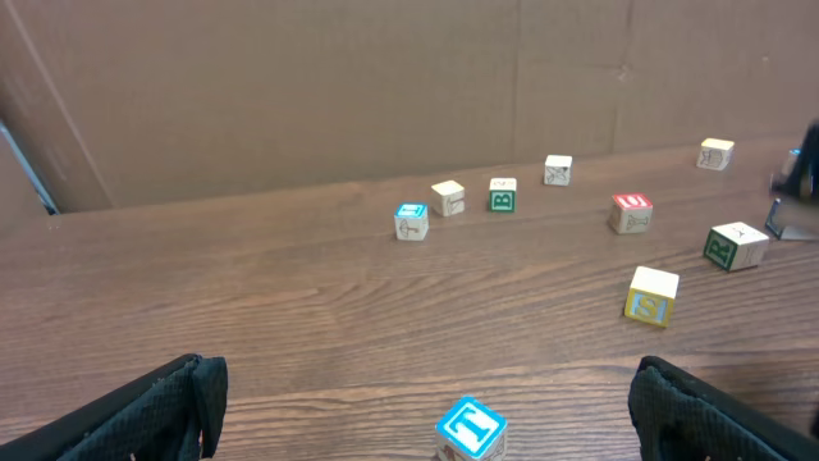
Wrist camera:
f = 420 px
Input: Does the hand's line of travel pass the pale cube at x=411, y=215 at a distance of 5.1cm or less?
Output: no
Input: Calculate the end-effector-frame translation, excluding approach, that aligns the gripper with the blue-faced cube at x=470, y=428. Use cm.
Output: Jog 3.3cm to the right and 12.6cm down.
Input: am i left of the green-marked cube at x=502, y=185
Output: yes
